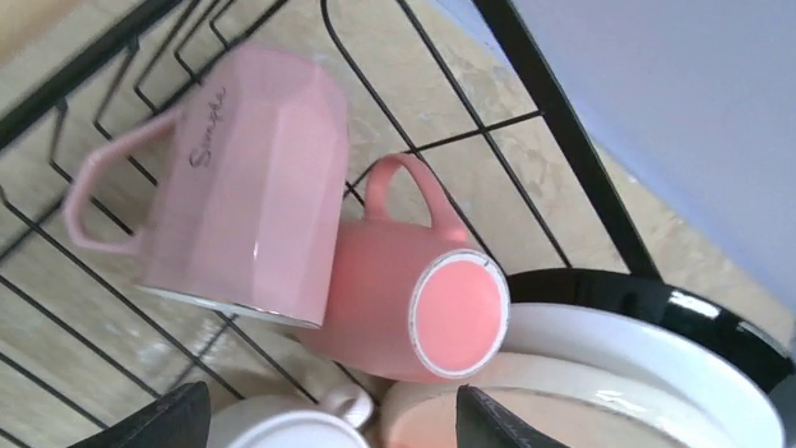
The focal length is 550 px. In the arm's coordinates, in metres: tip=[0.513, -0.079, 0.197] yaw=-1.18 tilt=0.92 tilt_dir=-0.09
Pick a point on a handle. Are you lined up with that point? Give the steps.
Handle: at (447, 224)
Where the gripper would land if it went straight down: (177, 334)
Gap right in the picture ≈ 0.093 m
Gap up in the picture ≈ 0.055 m
Picture right, in the arm's axes = (cos(yaw), sin(yaw)) = (cos(-1.18), sin(-1.18)) = (0.381, -0.925)
Picture up, in the arm's axes = (-sin(yaw), cos(yaw)) = (0.925, 0.381)
Move = gap right × picture right + gap up × picture up = 0.093 × (0.381, -0.925) + 0.055 × (0.925, 0.381) = (0.086, -0.065) m
Goal = tip + move = (0.513, -0.079) + (0.086, -0.065) = (0.599, -0.144) m
Distance to move = √(0.086² + (-0.065)²) = 0.108 m
Lined up (within 0.02 m)? 0.108 ≥ 0.02, so no
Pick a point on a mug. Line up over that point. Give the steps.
Mug: at (232, 246)
Where the gripper would land if it went straight down: (177, 334)
Gap right in the picture ≈ -0.001 m
Gap up in the picture ≈ 0.042 m
Picture right, in the arm's axes = (cos(yaw), sin(yaw)) = (cos(-1.18), sin(-1.18)) = (0.381, -0.925)
Picture up, in the arm's axes = (-sin(yaw), cos(yaw)) = (0.925, 0.381)
Move = gap right × picture right + gap up × picture up = -0.001 × (0.381, -0.925) + 0.042 × (0.925, 0.381) = (0.038, 0.017) m
Goal = tip + move = (0.513, -0.079) + (0.038, 0.017) = (0.551, -0.062) m
Distance to move = √(0.038² + 0.017²) = 0.042 m
Lined up before moving (within 0.02 m)? 0.042 ≥ 0.02, so no
